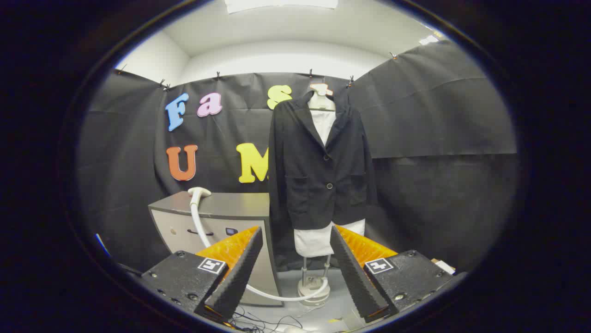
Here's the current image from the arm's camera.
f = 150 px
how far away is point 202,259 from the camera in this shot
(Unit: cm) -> I'd say 6.3 centimeters.
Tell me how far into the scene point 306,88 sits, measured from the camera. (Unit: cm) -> I'd estimate 103.8 centimeters.
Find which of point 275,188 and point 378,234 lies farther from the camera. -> It would be point 378,234.
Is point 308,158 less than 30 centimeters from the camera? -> No.
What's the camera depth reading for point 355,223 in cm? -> Its depth is about 59.3 centimeters.
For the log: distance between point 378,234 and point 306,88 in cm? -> I get 138.8 centimeters.
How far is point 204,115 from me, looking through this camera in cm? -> Somewhere near 86.3 centimeters.
